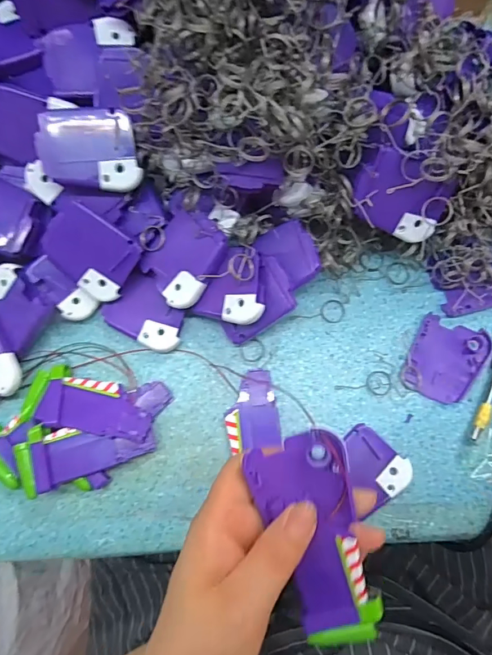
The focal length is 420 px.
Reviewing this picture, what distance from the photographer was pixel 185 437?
310 millimetres

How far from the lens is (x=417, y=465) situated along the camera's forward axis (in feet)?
0.980

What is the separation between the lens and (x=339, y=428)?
307 mm

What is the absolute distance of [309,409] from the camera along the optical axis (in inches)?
12.24

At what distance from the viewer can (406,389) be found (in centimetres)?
30.8

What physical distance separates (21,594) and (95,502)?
0.437 m

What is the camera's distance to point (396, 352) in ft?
1.038

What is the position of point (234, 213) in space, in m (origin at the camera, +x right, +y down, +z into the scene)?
(-0.008, -0.083, 0.312)

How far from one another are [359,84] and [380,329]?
167mm

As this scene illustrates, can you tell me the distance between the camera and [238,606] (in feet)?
0.629

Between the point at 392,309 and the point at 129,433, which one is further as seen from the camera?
the point at 392,309

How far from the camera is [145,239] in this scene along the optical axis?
0.311m

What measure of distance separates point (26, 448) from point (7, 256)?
5.26 inches

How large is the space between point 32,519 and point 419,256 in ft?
1.131

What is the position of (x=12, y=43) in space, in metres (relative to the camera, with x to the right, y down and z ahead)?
(-0.164, -0.199, 0.307)

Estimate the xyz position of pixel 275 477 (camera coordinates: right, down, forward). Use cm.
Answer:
(1.6, 8.0, 22.2)

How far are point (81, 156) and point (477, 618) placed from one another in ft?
1.625

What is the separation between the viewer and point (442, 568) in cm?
40.8

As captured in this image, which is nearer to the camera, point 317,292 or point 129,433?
point 129,433

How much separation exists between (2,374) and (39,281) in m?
0.070
